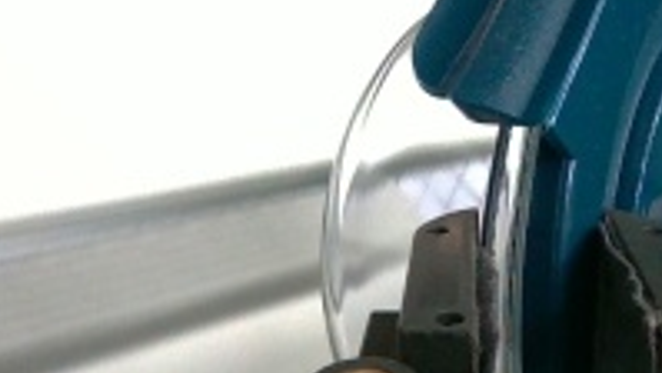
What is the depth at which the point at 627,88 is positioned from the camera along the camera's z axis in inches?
4.67

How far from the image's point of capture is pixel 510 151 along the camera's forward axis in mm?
103

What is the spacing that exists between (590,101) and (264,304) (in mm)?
330

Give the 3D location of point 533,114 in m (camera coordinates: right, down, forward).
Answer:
(0.028, -0.010, 0.096)

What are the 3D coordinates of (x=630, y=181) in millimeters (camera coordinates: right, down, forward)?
(58, -1, 133)

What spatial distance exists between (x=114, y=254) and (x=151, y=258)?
0.02 m

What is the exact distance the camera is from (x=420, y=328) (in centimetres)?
7.7

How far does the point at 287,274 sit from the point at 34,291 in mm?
130

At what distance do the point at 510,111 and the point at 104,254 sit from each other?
35.0 cm

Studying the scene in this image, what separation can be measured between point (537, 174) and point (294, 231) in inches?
14.59

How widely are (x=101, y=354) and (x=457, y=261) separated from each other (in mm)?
309

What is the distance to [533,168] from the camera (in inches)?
3.92

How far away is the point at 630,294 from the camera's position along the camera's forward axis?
81 millimetres

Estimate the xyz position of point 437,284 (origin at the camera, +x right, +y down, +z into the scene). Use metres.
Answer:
(0.013, 0.012, 0.087)

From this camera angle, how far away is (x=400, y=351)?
7.7 cm

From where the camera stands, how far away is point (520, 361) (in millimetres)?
96

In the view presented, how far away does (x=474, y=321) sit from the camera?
77 mm

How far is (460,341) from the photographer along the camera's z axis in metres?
0.07
